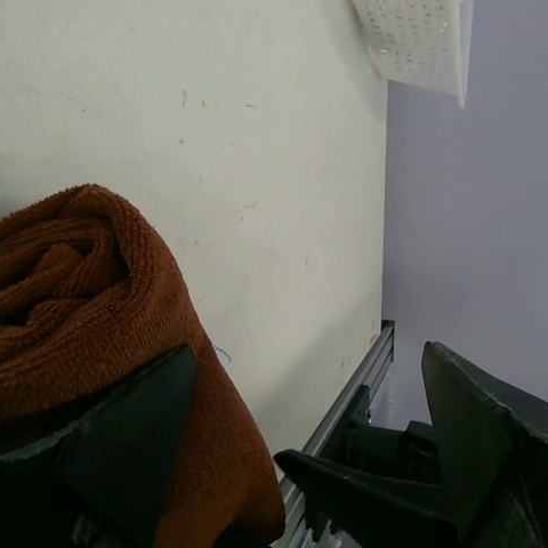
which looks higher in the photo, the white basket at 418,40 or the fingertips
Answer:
the white basket at 418,40
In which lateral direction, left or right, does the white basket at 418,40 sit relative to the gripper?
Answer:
right
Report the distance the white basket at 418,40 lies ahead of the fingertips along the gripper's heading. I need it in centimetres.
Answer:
approx. 38.1 cm
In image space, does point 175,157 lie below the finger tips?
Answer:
no
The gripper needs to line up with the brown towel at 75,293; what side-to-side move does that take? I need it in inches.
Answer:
2.2 in to the left
